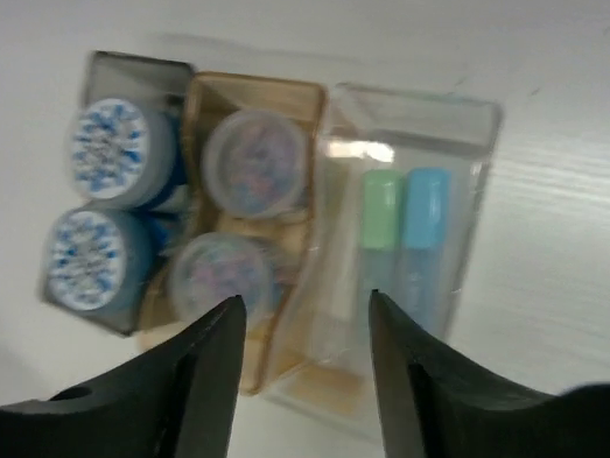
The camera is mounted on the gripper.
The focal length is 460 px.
camera-nearest of pixel (203, 98) and pixel (311, 53) - pixel (203, 98)
camera-nearest of pixel (22, 96) and pixel (457, 290) - pixel (457, 290)
camera-nearest of pixel (559, 424) and pixel (137, 353) - pixel (559, 424)
Euclidean distance pixel (137, 353) to pixel (203, 98) - 199 millimeters
